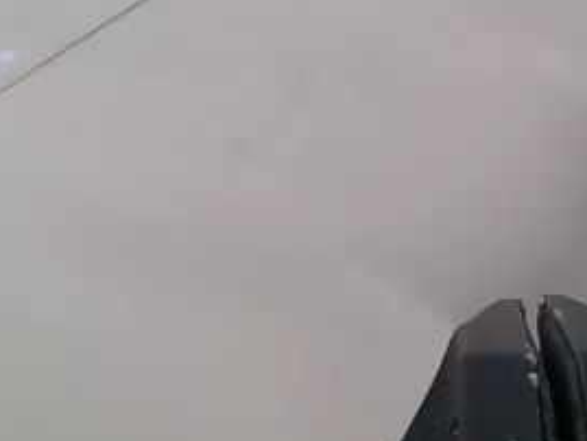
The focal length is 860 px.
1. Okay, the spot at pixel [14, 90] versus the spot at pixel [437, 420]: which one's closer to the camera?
The spot at pixel [437, 420].
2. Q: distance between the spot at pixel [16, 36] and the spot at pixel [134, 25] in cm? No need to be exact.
3 centimeters.
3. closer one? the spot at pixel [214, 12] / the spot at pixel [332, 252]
The spot at pixel [332, 252].
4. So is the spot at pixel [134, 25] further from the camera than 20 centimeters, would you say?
Yes.
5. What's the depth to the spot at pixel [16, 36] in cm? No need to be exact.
25 centimeters.
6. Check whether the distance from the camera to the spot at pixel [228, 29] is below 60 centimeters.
Yes.
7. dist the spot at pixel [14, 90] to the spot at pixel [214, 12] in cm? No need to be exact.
6 centimeters.
